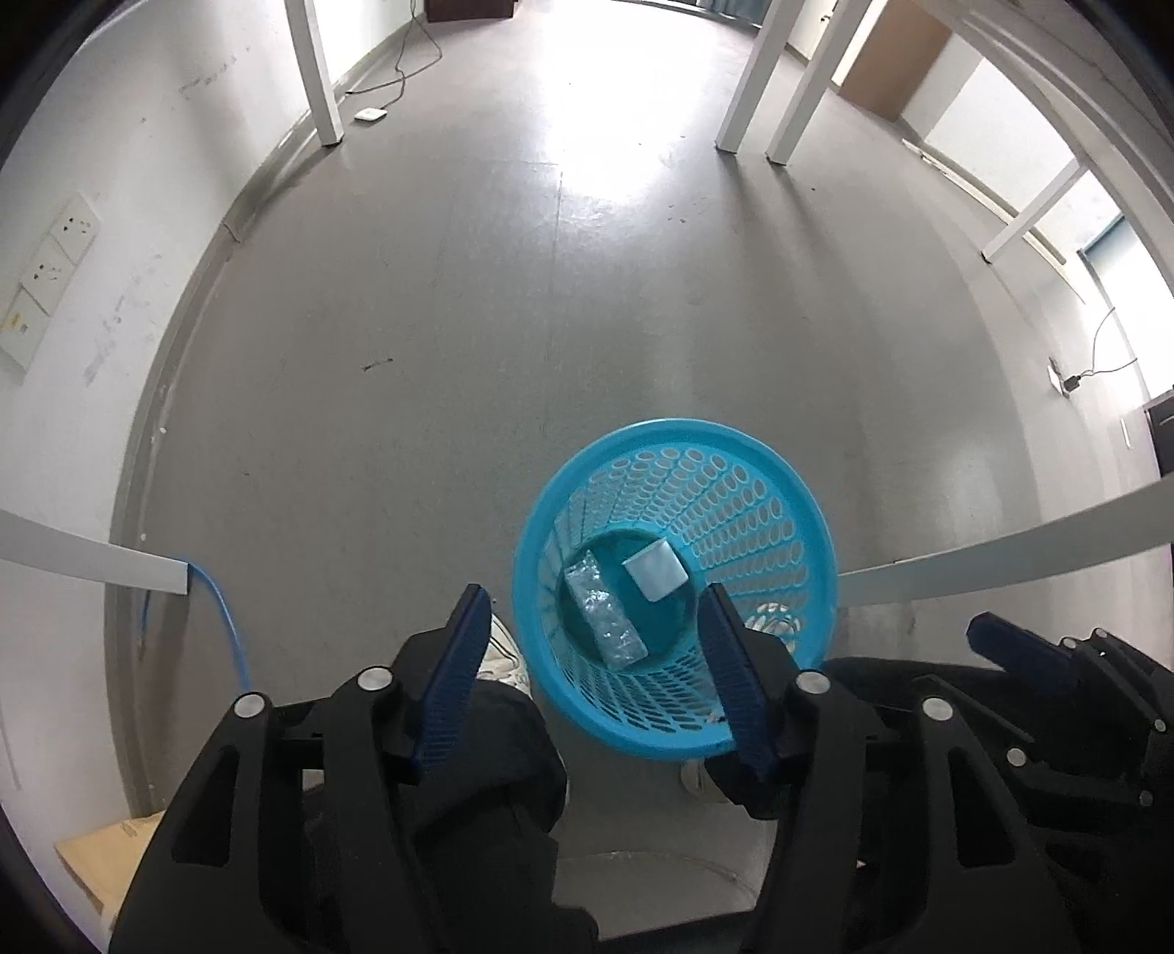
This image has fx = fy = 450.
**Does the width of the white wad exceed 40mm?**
Yep.

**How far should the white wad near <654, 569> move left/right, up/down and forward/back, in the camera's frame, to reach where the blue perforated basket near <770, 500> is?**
82mm right, 90mm up, 166mm back.

